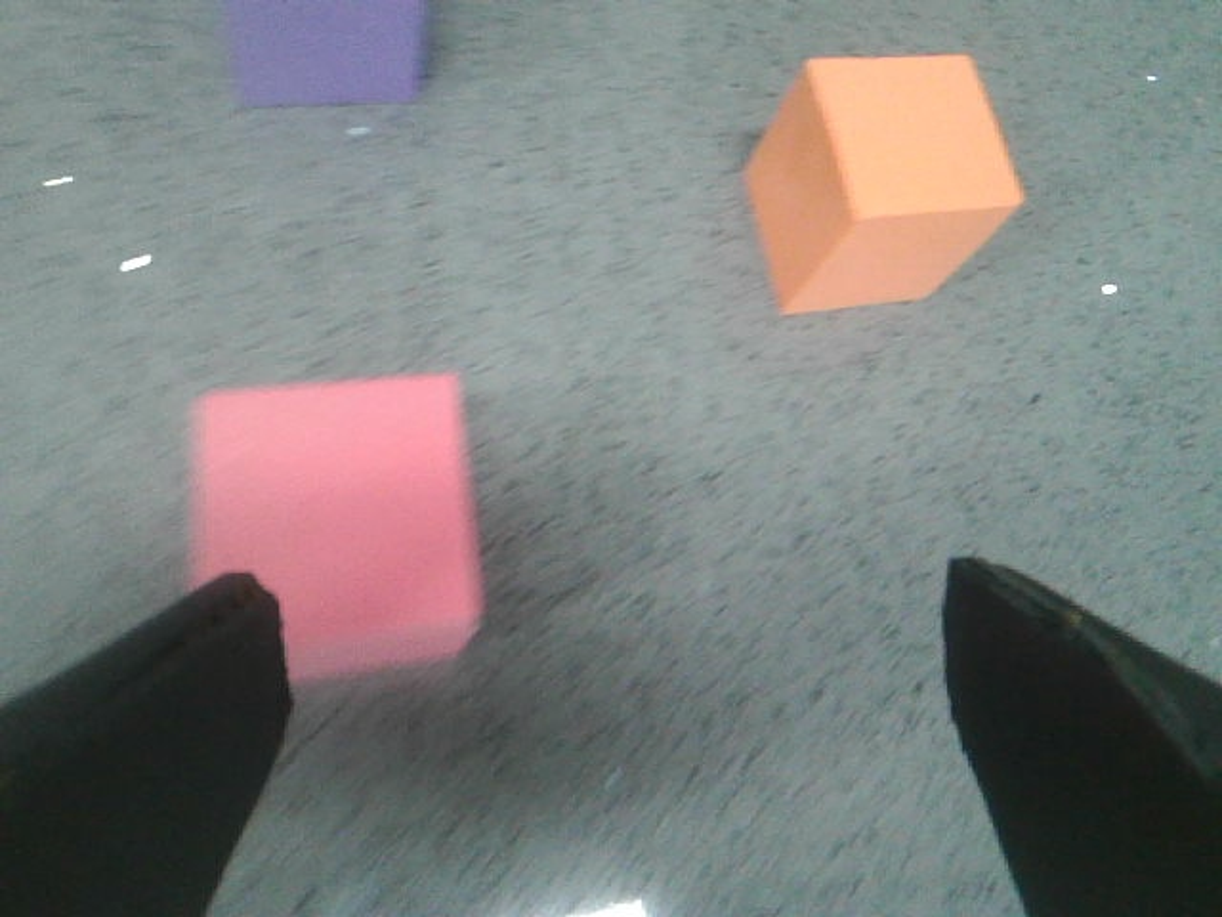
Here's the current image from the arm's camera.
[request] Say someone nudges the purple cube seen at (302, 52) straight away from the middle of the picture. Would it slide left or right?
[reply] left
[request] If you subtract the horizontal image position of the purple cube seen at (302, 52) from that of the orange cube seen at (881, 172), measured from the left edge, is the result positive?
[reply] yes
[request] Using clock directions with 12 straight ahead, is the orange cube seen at (881, 172) nearer 3 o'clock or 9 o'clock for someone behind the camera facing the same way?
[reply] 3 o'clock
